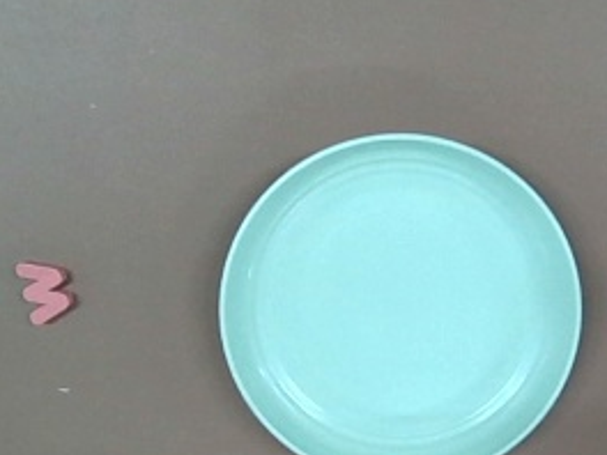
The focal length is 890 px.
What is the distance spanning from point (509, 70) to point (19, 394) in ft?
1.107

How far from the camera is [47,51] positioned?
1.684 feet

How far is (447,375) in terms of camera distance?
20.01 inches

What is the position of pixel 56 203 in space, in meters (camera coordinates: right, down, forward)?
(-0.135, -0.011, 0.524)

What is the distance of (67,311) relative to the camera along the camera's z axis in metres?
0.531

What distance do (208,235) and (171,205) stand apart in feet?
0.084

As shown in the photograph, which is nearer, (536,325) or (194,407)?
(536,325)

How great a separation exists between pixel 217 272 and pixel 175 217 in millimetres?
38

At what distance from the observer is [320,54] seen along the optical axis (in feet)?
1.633

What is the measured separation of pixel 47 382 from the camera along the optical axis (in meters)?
0.540

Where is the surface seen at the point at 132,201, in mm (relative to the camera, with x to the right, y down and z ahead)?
(-93, -13, 520)

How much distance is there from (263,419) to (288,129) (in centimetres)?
16.1

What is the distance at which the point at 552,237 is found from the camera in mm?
473

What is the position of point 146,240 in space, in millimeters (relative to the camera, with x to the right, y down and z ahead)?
(-87, 9, 522)

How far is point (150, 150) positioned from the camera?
0.515 meters

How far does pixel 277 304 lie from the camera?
0.509 metres

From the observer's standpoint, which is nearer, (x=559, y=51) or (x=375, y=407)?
(x=559, y=51)

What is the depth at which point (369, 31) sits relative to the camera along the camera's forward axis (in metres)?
0.493

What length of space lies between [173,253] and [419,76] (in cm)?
16.9

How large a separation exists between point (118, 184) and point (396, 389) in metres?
0.193
